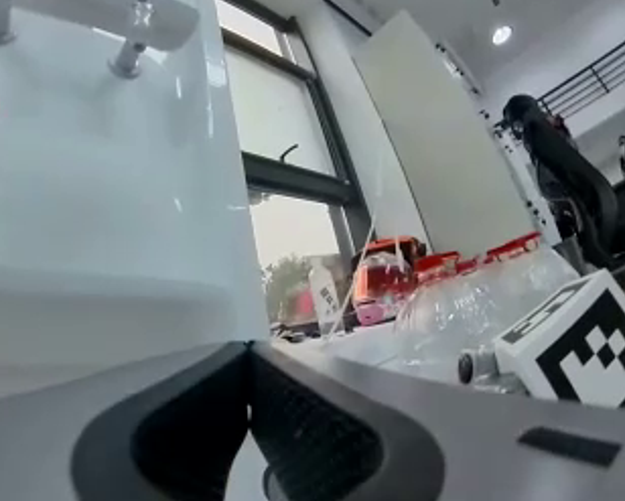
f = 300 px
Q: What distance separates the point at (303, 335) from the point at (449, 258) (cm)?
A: 49 cm.
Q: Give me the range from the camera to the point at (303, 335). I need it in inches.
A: 39 in.
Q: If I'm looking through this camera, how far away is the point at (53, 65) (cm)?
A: 15 cm.
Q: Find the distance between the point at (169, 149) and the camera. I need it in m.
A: 0.20 m.
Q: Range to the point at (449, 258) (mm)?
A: 738 mm.
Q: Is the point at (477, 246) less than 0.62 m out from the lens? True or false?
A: False.
